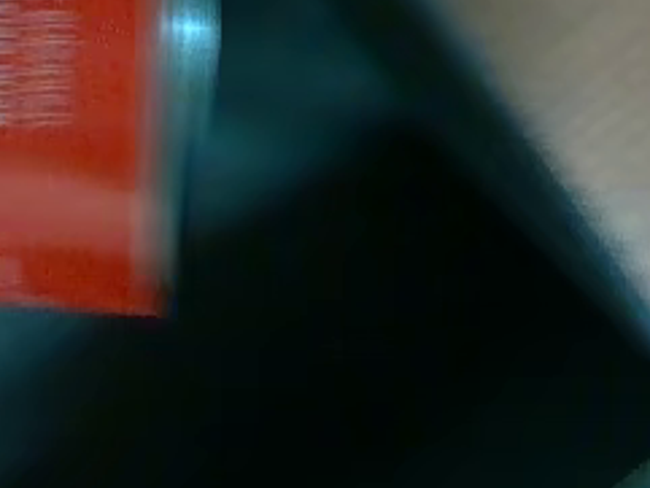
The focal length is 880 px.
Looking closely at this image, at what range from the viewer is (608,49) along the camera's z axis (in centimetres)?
16.8

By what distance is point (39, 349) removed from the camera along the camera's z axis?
0.17 metres

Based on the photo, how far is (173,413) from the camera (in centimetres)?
17.4

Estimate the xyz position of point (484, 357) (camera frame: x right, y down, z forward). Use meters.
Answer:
(0.032, 0.023, 0.178)

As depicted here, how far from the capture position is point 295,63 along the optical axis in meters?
0.16

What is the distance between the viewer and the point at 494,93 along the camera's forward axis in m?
0.17

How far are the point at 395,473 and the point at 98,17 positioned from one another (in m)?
0.11

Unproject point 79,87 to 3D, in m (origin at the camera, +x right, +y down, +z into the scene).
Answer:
(-0.027, -0.017, 0.097)

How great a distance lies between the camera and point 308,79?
0.16m

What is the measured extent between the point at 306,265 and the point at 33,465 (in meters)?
0.07

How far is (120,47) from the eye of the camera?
3.78 inches

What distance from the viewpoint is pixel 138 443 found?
17.4 centimetres

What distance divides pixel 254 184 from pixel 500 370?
0.06 m

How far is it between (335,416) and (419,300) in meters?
0.03

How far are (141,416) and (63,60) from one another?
95mm

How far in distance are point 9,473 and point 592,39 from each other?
0.14 metres

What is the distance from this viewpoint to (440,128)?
0.17 metres

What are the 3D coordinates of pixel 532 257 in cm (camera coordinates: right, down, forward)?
(4.1, 0.3, 17.5)
